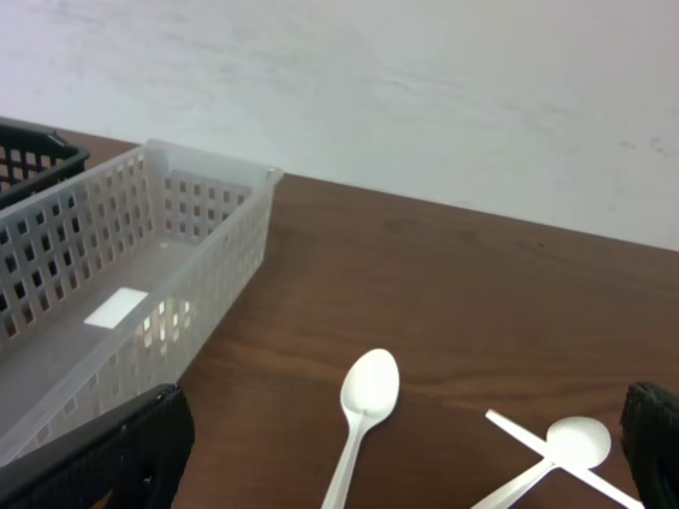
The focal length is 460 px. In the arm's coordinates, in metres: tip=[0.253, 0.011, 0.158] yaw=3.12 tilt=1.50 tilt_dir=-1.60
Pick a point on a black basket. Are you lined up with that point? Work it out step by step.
Black basket: pixel (10, 160)
Where the gripper would land if lowered vertically: below the image
Error right in the image ≈ -0.309 m
Error up in the image ≈ 0.290 m
Image right, in the arm's axes = (cos(yaw), sin(yaw)) = (cos(3.12), sin(3.12)) = (-1.000, 0.022)
Image up, in the arm's axes = (-sin(yaw), cos(yaw)) = (-0.022, -1.000)
Move = error right * image right + error up * image up = -0.309 * (-1.000, 0.022) + 0.290 * (-0.022, -1.000) = (0.303, -0.297) m
New position = tip + move = (0.253, 0.011) + (0.303, -0.297) = (0.556, -0.286) m
Length of the move = sqrt(0.303^2 + (-0.297)^2) = 0.424 m
Lined up (within 0.02 m)? 0.424 >= 0.02, so no
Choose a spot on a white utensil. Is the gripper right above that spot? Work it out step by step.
White utensil: pixel (525, 437)
Where the gripper would land if lowered vertically: below the image
Error right in the image ≈ 0.116 m
Error up in the image ≈ 0.148 m
Image right, in the arm's axes = (cos(yaw), sin(yaw)) = (cos(3.12), sin(3.12)) = (-1.000, 0.022)
Image up, in the arm's axes = (-sin(yaw), cos(yaw)) = (-0.022, -1.000)
Move = error right * image right + error up * image up = 0.116 * (-1.000, 0.022) + 0.148 * (-0.022, -1.000) = (-0.119, -0.145) m
New position = tip + move = (0.253, 0.011) + (-0.119, -0.145) = (0.134, -0.134) m
Length of the move = sqrt((-0.119)^2 + (-0.145)^2) = 0.188 m
Lined up (within 0.02 m)? 0.188 >= 0.02, so no
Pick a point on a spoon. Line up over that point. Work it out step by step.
Spoon: pixel (368, 396)
Where the gripper would land if lowered vertically: below the image
Error right in the image ≈ 0.006 m
Error up in the image ≈ 0.160 m
Image right, in the arm's axes = (cos(yaw), sin(yaw)) = (cos(3.12), sin(3.12)) = (-1.000, 0.022)
Image up, in the arm's axes = (-sin(yaw), cos(yaw)) = (-0.022, -1.000)
Move = error right * image right + error up * image up = 0.006 * (-1.000, 0.022) + 0.160 * (-0.022, -1.000) = (-0.010, -0.160) m
New position = tip + move = (0.253, 0.011) + (-0.010, -0.160) = (0.243, -0.149) m
Length of the move = sqrt((-0.010)^2 + (-0.160)^2) = 0.160 m
Lined up already (within 0.02 m)? 0.160 >= 0.02, so no
